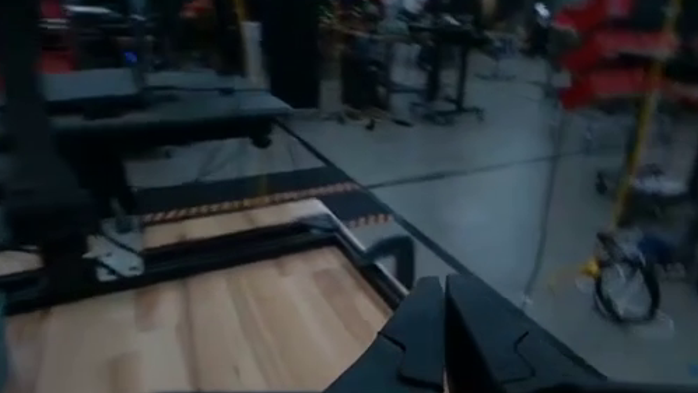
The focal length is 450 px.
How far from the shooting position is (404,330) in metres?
0.075

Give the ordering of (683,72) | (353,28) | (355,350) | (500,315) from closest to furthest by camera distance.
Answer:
(500,315) < (355,350) < (683,72) < (353,28)

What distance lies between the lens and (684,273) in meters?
2.103

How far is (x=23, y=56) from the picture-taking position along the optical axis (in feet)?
1.762

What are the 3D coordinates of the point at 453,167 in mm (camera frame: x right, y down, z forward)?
(788, -218, 3380)

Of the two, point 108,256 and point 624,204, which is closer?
point 108,256

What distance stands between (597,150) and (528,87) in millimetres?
1727

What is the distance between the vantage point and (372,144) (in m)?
3.824

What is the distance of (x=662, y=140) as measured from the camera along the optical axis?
3514 mm

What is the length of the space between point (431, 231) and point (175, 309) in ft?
6.694

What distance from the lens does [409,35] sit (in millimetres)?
4460

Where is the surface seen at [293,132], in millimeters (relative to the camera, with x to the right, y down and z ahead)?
(-484, -565, 4128)

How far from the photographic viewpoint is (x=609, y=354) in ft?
5.305

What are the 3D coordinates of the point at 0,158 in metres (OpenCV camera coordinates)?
(-0.621, -0.066, 0.869)

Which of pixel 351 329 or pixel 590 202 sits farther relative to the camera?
pixel 590 202

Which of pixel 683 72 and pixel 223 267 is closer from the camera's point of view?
pixel 223 267

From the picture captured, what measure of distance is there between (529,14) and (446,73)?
4.537ft

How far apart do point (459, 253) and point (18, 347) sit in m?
1.994

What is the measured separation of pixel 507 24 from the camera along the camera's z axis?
5169 mm

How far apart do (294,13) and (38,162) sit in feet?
10.998

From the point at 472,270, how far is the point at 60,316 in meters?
1.847

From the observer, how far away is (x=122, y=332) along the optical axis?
55.1 cm

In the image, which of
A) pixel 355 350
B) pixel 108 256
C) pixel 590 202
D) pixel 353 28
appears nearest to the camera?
pixel 355 350
